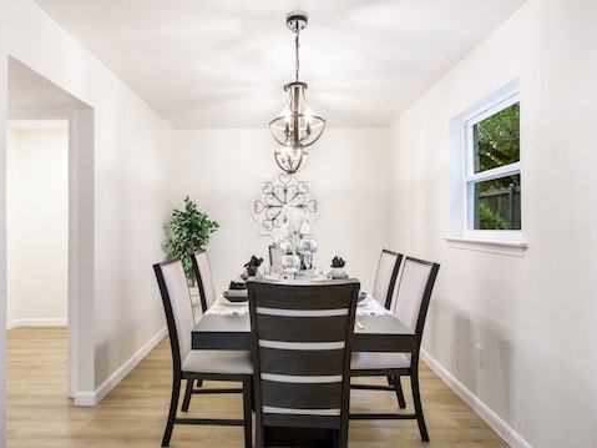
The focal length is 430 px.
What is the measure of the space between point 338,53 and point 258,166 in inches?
97.9

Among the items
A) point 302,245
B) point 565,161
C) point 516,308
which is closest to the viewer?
point 565,161

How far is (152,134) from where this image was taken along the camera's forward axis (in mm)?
4447

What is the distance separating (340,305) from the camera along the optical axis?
1827mm

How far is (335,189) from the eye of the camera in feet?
17.7

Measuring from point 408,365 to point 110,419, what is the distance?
1.91 meters

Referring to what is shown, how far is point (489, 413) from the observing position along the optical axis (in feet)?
9.20

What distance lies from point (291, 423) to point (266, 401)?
147 millimetres

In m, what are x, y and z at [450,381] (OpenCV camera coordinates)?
(1.18, 1.23, 3.46)

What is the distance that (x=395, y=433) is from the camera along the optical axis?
2.67 meters

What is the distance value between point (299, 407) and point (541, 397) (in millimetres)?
1286

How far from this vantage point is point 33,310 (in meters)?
5.10

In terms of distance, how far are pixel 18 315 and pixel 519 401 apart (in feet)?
17.6

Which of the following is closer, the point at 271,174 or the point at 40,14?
the point at 40,14

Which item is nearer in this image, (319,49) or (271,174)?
(319,49)

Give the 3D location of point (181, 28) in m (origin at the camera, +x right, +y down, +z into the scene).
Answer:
(-0.71, -1.18, 2.57)

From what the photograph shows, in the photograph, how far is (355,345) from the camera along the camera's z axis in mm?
2075

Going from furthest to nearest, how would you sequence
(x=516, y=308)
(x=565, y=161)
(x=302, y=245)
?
(x=302, y=245) > (x=516, y=308) > (x=565, y=161)

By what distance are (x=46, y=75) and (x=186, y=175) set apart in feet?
9.56

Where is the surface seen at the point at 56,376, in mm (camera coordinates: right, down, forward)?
(-2021, 1270, 3479)

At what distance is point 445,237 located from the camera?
354cm

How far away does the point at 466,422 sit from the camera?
2825 mm

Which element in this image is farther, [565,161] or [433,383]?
[433,383]
